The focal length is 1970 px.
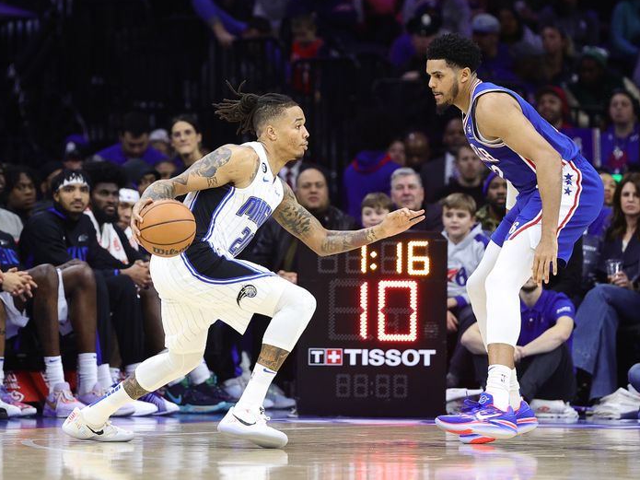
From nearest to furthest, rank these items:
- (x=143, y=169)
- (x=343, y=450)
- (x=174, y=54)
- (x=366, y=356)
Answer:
(x=343, y=450) → (x=366, y=356) → (x=143, y=169) → (x=174, y=54)

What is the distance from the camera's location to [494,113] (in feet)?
34.3

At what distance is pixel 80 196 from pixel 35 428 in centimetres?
322

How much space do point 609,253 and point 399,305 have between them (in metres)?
2.94

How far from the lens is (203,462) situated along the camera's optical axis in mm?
9169

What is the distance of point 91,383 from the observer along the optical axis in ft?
47.5

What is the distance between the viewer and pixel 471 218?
53.1ft

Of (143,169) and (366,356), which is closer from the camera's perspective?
(366,356)

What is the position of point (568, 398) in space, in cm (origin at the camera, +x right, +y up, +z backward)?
(191, -122, -1514)

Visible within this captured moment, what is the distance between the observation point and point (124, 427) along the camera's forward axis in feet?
41.5

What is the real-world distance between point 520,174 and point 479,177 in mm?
7294

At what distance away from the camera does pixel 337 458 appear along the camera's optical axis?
31.3ft

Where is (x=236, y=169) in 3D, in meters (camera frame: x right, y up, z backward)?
(-0.44, 0.37, -10.29)

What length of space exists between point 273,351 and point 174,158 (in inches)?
360

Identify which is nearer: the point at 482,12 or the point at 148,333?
the point at 148,333

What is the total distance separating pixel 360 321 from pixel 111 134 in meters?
9.37

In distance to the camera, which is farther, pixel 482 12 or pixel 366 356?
pixel 482 12

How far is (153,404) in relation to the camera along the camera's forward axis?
14610mm

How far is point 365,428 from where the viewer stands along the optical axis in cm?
1253

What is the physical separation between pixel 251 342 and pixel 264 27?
7.01 m

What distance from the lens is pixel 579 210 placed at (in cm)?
1081

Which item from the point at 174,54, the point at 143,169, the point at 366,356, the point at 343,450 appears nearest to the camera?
the point at 343,450

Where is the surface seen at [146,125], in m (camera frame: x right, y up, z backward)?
(-1.65, 1.09, -18.75)
